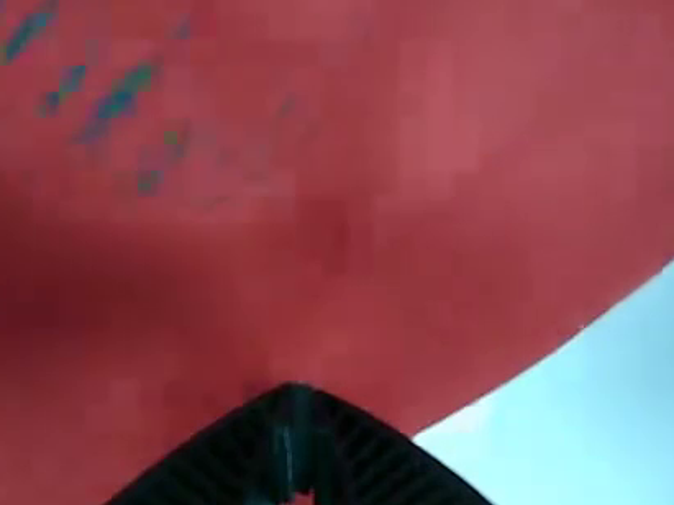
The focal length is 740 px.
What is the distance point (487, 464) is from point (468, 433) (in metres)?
0.011

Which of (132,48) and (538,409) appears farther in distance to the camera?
(538,409)

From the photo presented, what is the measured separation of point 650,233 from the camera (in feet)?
0.471

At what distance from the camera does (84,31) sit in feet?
0.395

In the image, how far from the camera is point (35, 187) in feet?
0.429

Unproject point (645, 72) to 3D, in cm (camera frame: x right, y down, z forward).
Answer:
(5.3, -3.1, 13.0)

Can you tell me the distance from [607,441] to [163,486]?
109 millimetres

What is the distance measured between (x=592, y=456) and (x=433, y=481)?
0.083 metres

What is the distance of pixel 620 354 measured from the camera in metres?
0.156

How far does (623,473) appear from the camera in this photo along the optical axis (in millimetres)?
173

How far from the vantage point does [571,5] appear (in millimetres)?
125

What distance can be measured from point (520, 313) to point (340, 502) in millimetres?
62

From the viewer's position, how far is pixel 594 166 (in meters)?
0.137

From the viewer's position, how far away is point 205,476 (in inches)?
4.11

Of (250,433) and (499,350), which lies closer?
(250,433)

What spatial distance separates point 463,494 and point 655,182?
2.90 inches

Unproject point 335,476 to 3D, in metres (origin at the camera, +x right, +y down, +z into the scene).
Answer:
(0.000, 0.034, 0.111)

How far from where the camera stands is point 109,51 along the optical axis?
12.2cm

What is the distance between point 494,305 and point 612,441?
49 millimetres

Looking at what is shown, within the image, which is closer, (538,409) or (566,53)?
(566,53)

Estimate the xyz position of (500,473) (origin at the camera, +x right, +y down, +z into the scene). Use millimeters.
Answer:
(39, 52, 171)
